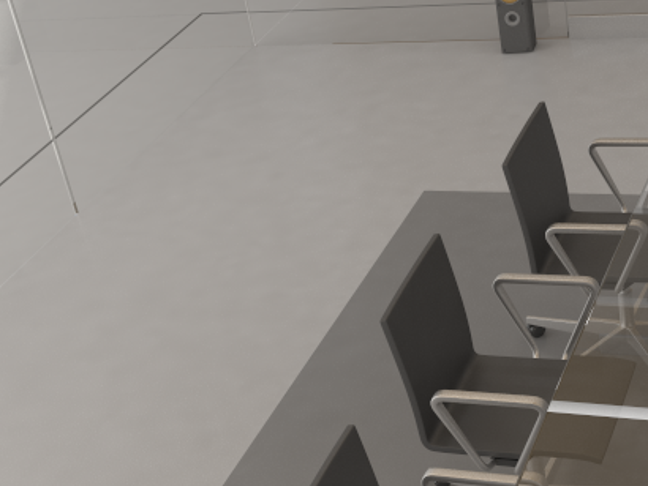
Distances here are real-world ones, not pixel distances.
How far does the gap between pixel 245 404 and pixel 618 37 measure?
122 inches

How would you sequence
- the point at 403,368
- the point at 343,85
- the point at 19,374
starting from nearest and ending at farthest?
the point at 403,368, the point at 19,374, the point at 343,85

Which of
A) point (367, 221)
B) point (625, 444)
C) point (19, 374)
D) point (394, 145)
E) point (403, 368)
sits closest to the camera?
point (625, 444)

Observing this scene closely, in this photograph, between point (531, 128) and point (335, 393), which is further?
point (335, 393)

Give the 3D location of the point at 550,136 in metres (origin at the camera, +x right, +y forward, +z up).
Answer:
(0.69, 4.28, 0.32)

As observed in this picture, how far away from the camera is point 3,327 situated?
5338 mm

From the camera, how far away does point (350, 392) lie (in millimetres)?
4516

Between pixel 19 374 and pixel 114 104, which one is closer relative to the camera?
pixel 19 374

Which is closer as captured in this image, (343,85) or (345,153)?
(345,153)

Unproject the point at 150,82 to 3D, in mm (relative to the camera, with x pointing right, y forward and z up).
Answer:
(-808, 6620, 747)

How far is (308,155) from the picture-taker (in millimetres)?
6199

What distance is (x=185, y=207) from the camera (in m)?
5.97

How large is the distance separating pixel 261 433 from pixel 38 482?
2.36ft

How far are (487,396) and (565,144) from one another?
276 cm

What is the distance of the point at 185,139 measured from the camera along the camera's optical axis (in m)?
6.61

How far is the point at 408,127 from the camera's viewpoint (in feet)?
20.6

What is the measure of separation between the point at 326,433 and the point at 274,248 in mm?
1300

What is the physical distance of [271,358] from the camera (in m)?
4.79

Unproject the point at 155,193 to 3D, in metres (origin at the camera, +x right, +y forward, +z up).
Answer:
(-0.73, 6.15, 0.21)

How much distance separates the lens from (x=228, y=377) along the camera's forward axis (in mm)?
4733

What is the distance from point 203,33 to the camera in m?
7.05

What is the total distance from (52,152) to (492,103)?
6.39 feet

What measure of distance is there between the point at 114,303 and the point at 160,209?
765 mm
